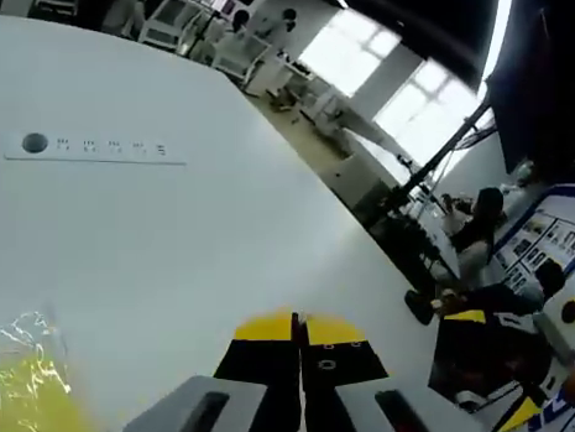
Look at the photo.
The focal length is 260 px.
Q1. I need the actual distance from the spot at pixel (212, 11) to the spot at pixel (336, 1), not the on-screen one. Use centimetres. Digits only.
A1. 342.3

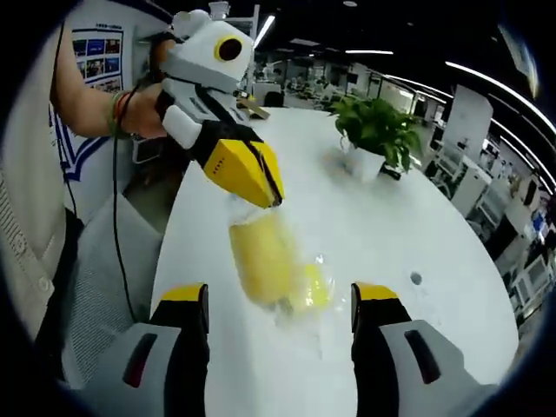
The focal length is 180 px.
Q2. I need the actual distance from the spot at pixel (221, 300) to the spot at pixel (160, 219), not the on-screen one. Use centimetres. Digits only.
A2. 151.7

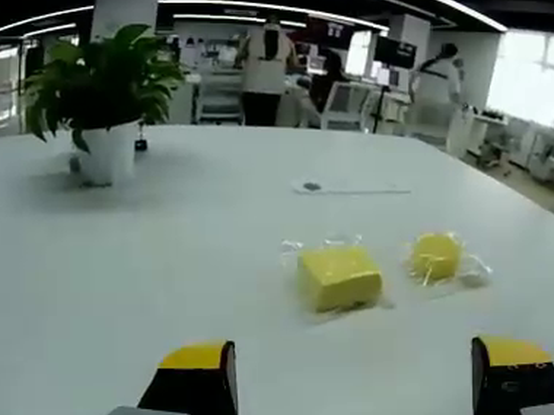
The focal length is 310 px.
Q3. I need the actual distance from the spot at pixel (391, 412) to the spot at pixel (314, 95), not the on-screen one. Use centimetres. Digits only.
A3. 315.0

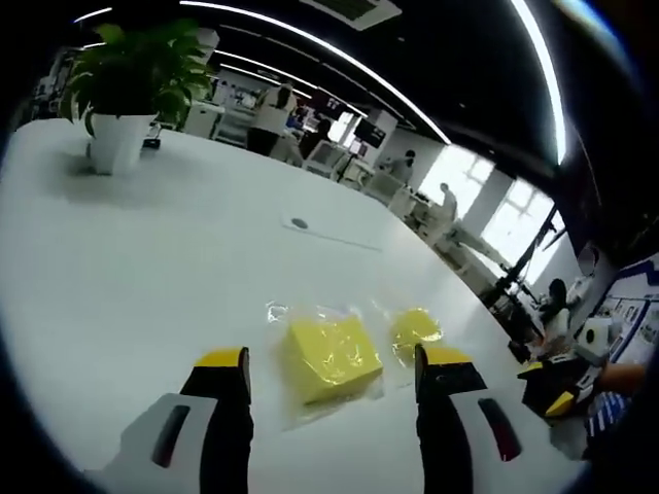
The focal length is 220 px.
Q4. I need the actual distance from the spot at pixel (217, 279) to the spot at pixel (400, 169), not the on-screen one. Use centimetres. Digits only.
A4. 376.6

